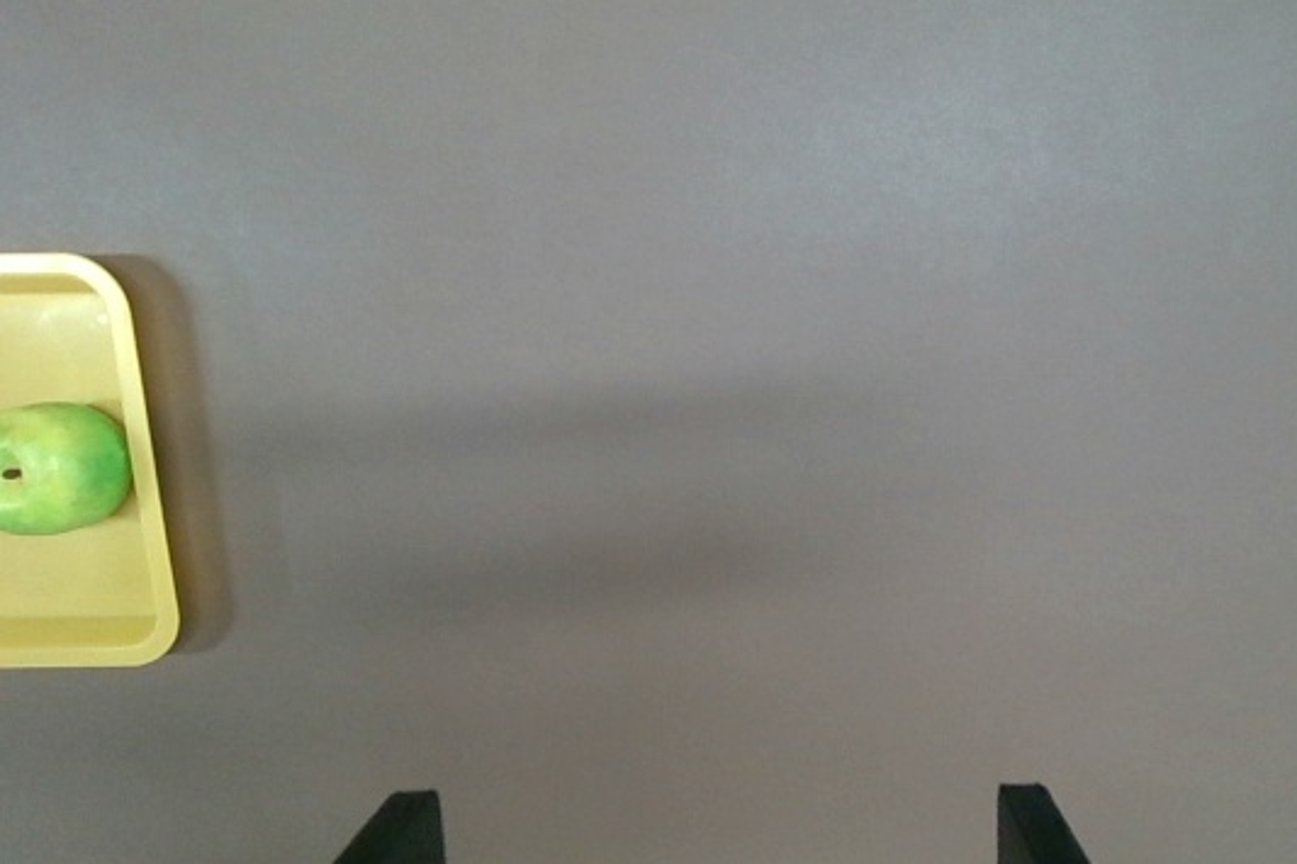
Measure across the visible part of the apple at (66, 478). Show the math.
Physical span ~ 7.7 cm
Edges: (66, 402), (66, 531)
Apparent span = 531 - 402 = 129 px
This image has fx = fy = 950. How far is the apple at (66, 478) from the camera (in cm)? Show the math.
Distance from the camera = focal length * physical span / apparent span = 950 * 7.7 / 129 = 56.7 cm
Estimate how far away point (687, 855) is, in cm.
66.1
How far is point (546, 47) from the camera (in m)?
0.549
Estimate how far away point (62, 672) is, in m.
0.642
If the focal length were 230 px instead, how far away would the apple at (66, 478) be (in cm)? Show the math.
Distance from the camera = focal length * physical span / apparent span = 230 * 7.7 / 129 = 13.7 cm
